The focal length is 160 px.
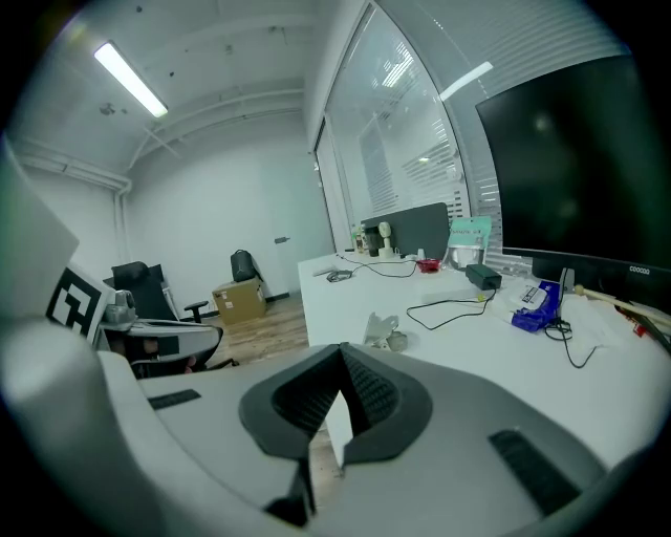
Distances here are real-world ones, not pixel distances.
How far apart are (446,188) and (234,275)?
2680 mm

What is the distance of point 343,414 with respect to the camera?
149mm

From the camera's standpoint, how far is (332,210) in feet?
7.58

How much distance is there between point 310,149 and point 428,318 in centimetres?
278.9

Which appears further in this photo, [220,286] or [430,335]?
[220,286]

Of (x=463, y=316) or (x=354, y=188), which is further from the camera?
(x=354, y=188)

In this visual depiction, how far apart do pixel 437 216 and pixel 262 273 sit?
8.172 feet

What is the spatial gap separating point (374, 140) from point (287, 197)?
1.78m

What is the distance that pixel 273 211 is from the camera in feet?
7.56

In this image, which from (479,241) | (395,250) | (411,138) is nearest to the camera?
(479,241)

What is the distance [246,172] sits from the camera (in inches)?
83.83

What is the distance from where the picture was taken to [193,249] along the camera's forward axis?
2.12 meters

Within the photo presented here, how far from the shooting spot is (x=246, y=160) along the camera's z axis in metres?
2.10

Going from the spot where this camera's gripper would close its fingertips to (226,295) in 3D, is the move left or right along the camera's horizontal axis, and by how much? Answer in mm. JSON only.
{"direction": "left", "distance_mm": 1607}

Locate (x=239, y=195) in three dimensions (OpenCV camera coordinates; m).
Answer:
(-1.558, -1.145, 2.166)

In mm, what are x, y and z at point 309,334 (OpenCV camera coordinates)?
(-61, 149, 336)

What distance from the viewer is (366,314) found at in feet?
1.22

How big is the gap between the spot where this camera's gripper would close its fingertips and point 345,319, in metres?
0.27

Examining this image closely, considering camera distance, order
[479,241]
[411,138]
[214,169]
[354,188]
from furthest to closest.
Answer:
[214,169]
[354,188]
[411,138]
[479,241]

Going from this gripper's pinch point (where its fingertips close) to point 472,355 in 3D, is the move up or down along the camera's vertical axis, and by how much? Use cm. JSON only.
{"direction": "down", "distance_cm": 7.8}

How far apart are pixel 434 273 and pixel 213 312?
3.21 m

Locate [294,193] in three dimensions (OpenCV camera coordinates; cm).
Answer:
(-68.2, -116.6, 231.9)

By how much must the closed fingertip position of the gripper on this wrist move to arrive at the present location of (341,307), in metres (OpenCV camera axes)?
(0.018, 0.059, 0.324)

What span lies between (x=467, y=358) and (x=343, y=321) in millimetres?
257

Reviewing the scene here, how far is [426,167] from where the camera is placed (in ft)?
1.93

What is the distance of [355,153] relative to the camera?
118.2cm

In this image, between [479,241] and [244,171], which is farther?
[244,171]
